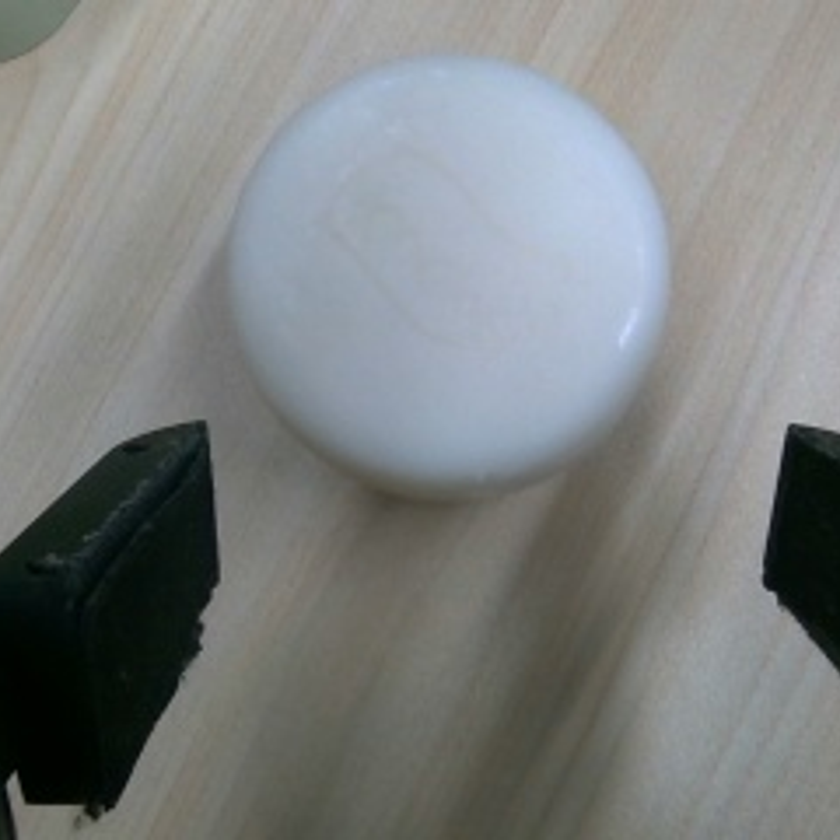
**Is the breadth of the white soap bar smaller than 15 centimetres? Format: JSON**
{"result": true}

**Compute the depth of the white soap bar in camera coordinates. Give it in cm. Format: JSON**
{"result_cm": 10.4}

